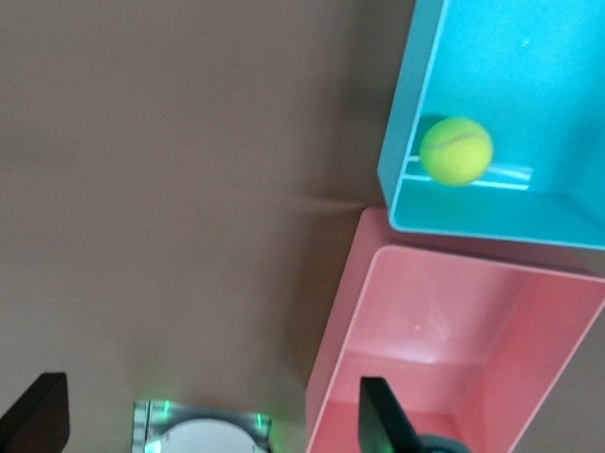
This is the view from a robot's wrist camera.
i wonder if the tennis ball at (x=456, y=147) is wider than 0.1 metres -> no
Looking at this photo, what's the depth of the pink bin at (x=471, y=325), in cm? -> 57.9 centimetres
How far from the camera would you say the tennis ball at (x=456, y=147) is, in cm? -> 44.8 centimetres
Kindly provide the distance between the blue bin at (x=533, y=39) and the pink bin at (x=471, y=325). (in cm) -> 32.0 centimetres
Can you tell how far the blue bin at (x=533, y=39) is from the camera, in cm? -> 46.9 centimetres
